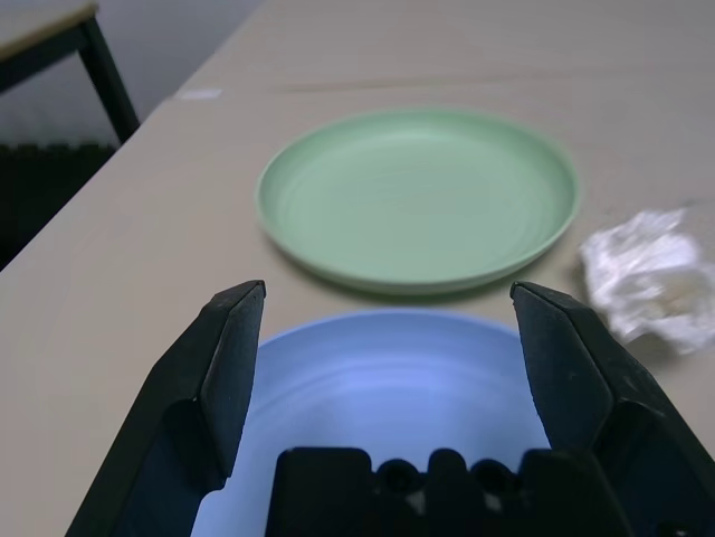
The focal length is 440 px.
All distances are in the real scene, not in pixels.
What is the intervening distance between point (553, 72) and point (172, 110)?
44.8 centimetres

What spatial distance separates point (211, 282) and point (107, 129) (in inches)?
48.68

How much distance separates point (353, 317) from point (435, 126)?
212 millimetres

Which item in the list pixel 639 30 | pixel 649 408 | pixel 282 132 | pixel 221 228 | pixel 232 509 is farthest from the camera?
pixel 639 30

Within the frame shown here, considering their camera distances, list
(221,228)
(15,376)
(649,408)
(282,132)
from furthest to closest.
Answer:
(282,132), (221,228), (15,376), (649,408)

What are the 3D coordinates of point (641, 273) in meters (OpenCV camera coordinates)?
(0.128, 0.001, 0.196)

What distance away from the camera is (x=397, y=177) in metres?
0.33

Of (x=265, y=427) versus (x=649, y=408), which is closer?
(x=649, y=408)

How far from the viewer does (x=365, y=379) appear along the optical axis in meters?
0.20

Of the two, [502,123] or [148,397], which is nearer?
[148,397]

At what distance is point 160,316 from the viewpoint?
25.2 centimetres

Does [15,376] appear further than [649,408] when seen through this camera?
Yes

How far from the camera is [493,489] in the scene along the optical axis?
0.207ft

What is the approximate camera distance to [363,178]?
33.2 centimetres

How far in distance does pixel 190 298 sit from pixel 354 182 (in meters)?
0.14

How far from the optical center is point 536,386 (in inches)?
4.16

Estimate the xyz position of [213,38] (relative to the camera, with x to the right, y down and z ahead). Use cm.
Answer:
(-38.4, -62.2, 117.2)

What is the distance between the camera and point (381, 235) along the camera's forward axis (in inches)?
10.97

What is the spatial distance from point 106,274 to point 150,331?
2.97 inches

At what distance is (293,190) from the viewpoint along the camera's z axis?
12.70 inches

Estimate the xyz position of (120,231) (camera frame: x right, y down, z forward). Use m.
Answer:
(-0.179, -0.030, 0.331)

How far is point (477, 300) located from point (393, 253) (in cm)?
5.7

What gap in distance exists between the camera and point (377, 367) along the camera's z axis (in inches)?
7.83
